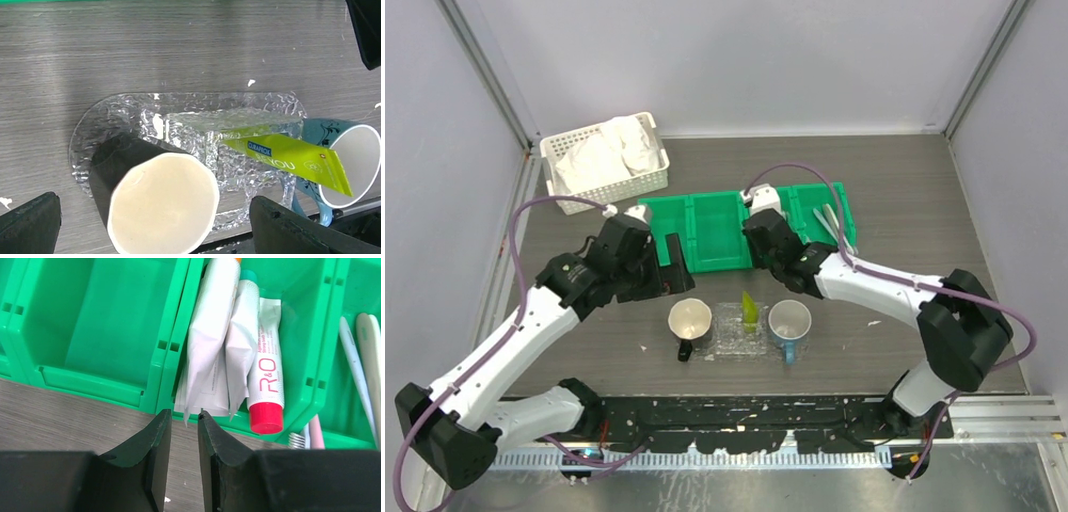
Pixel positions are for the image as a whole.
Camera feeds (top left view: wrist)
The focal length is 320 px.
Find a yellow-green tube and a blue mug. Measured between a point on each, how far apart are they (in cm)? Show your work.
Yellow-green tube: pixel (289, 158), depth ≈ 24.9 cm
Blue mug: pixel (357, 156), depth ≈ 32.1 cm
Difference across the image ≈ 9.9 cm
Depth difference = 32.1 - 24.9 = 7.2 cm
Distance = √(difference across the image² + depth difference²) = √(9.9² + 7.2²) = 12.2 cm
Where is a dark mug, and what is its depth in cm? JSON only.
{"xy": [130, 161], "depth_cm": 20.8}
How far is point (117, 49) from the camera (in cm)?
29.0
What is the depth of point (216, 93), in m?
0.34
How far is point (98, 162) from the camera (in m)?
0.26
